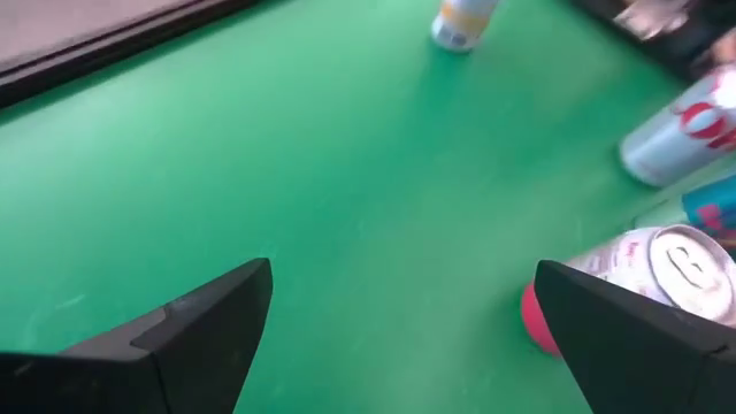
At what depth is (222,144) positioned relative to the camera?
12.44 inches

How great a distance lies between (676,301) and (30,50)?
0.500 m

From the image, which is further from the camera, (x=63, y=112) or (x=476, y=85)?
(x=476, y=85)

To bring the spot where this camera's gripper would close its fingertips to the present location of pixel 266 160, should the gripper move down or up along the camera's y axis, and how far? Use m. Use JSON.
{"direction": "up", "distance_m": 0.062}

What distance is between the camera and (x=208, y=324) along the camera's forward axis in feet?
0.236

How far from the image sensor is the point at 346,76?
0.376m

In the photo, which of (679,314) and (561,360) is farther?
(561,360)

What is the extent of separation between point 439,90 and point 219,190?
0.244 meters

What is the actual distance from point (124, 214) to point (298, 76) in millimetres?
196

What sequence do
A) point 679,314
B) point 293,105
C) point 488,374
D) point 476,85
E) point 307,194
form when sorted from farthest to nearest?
point 476,85
point 293,105
point 307,194
point 488,374
point 679,314

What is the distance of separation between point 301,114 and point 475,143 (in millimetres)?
172

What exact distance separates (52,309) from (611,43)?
2.155 ft

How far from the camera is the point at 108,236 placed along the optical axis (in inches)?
10.49

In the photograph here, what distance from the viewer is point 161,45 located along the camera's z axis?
34.5cm

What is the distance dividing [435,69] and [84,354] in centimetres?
40.8

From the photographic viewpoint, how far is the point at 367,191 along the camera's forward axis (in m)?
0.323

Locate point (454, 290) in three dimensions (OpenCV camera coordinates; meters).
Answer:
(0.067, 0.064, 0.298)

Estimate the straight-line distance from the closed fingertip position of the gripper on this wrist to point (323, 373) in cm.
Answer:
17.4

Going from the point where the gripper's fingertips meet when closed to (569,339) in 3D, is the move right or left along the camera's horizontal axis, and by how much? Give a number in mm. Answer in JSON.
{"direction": "right", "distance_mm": 39}

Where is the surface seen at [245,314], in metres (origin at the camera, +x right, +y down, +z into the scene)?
(-0.030, 0.025, 0.088)

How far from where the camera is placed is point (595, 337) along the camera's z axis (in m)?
0.082

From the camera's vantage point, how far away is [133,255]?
263 mm

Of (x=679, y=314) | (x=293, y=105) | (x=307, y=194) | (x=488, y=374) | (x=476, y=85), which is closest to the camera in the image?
(x=679, y=314)

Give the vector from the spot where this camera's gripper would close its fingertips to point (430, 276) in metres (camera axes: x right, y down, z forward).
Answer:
(0.037, 0.034, 0.189)

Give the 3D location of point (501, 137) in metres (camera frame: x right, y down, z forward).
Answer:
(0.134, -0.075, 0.382)

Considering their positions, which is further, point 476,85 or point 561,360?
point 476,85

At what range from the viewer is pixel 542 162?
37.7 centimetres
